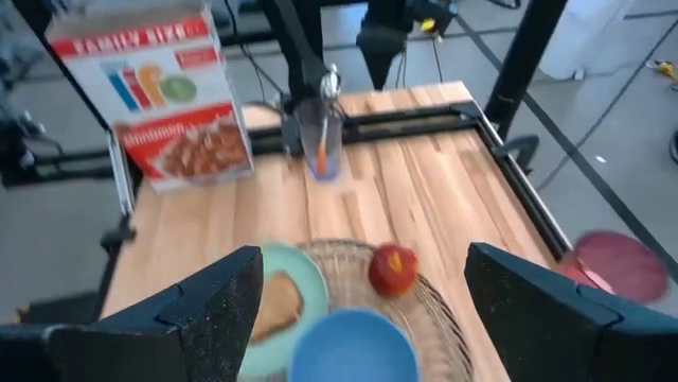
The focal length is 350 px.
Q1. Quick one: lateral offset from the jaws to the toast slice? Answer in cm.
A1. 8.8 cm left

Q2. In a straight line, how far is the teal plate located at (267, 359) from the fingertips? Answer in cm.
A2. 41.3 cm

Q3. Is the red apple right of the gripper or left of it?
A3. right

Q4. The red apple: does the gripper go up or down in its camera picture to point straight at it?
A4. down

Q5. Given the wrist camera frame, should the end effector be moved up or down to point directly at the toast slice?
A5. down

Q6. tcp to the red apple along the approach axis, how far
Answer in cm.
A6. 30.7 cm

